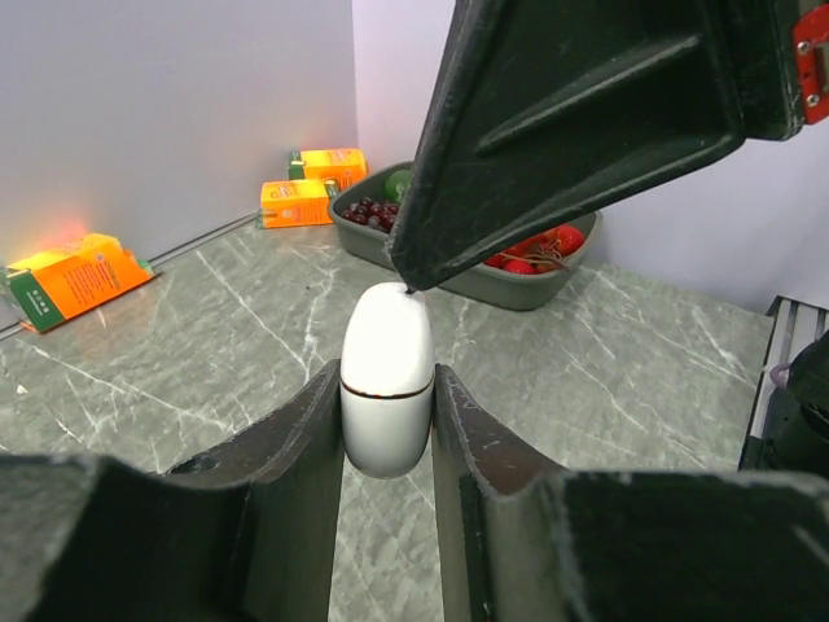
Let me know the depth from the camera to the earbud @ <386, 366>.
11.5 centimeters.

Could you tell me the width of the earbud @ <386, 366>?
The earbud @ <386, 366>: about 2.2 centimeters.

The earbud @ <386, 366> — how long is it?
I make the earbud @ <386, 366> about 4.9 centimeters.

